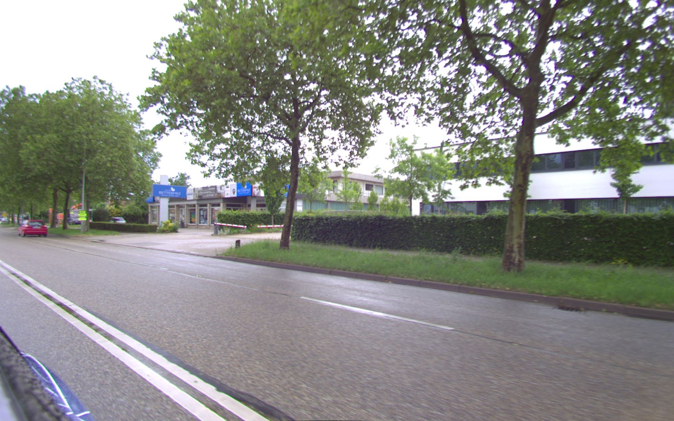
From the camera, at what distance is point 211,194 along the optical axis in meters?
42.6

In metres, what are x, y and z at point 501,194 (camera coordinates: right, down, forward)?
(13.42, -1.10, 27.76)

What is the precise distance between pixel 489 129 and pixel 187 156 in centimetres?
1335

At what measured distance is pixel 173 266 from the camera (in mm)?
11799

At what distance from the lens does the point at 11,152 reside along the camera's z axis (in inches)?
1195

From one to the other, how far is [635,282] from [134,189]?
3741 centimetres

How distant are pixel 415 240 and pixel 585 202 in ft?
53.7

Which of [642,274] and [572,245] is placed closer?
[642,274]

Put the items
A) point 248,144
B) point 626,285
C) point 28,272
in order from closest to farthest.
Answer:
point 626,285 → point 28,272 → point 248,144

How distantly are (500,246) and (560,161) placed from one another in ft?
53.7

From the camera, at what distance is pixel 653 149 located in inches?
460

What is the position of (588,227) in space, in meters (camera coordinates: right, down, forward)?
(8.63, 0.58, 11.76)

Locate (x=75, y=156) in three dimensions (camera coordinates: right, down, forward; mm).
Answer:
(-23187, -4597, 31670)

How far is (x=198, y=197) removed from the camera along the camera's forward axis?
1767 inches

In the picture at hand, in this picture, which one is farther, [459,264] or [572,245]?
[572,245]

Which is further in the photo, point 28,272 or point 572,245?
point 572,245

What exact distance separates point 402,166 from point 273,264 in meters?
10.1

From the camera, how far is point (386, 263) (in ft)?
34.5

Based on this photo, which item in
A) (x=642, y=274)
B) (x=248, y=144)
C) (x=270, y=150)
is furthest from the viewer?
(x=270, y=150)

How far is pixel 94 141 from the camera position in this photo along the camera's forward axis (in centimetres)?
3116

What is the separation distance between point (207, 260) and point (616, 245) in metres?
14.5

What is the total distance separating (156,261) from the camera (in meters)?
13.1

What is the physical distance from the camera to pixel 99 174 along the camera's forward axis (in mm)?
31693
